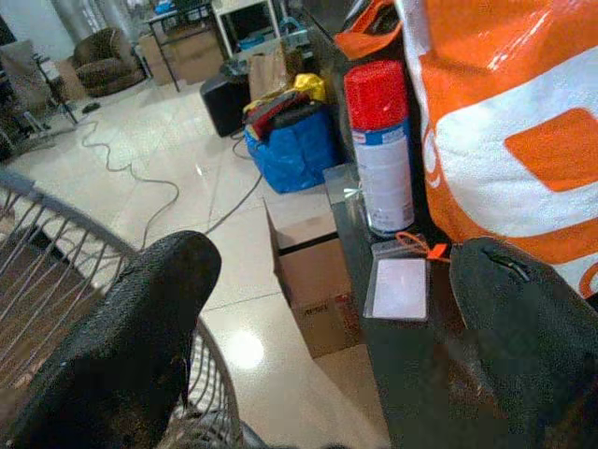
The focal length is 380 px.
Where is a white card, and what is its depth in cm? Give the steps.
Location: (399, 299)
Endpoints: (376, 289), (425, 289)
Size in the image = 425 - 376 = 49 px
True size: about 5.2 cm
Depth = focal length * true size / size in the image = 380 * 5.2 / 49 = 40.3 cm
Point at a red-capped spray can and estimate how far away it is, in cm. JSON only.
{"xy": [375, 84], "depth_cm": 36.2}
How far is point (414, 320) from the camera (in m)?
0.374
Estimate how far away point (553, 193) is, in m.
0.278
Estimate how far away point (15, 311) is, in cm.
24.6
